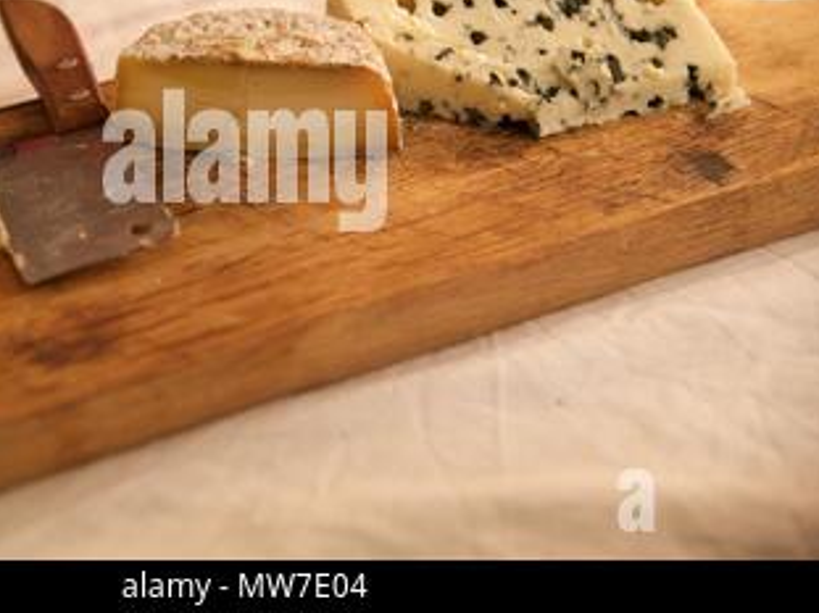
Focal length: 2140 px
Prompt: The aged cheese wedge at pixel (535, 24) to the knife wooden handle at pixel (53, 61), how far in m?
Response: 0.165 m

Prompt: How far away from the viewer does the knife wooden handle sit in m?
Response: 0.730 m

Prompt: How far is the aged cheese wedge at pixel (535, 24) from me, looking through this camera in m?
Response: 0.734 m

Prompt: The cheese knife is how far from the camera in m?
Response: 0.693 m

